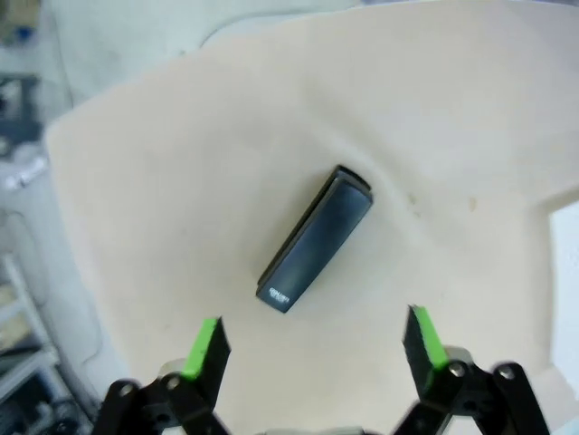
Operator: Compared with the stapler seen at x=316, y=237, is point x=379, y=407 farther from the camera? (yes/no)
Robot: yes
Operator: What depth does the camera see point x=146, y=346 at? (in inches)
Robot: Looks like 11.5 in.
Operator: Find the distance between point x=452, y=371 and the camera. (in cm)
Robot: Approximately 9.1 cm.
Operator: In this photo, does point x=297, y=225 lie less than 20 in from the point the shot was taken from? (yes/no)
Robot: yes
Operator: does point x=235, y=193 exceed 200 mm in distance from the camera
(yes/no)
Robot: yes
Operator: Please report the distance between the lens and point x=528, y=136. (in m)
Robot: Estimated at 0.243 m.
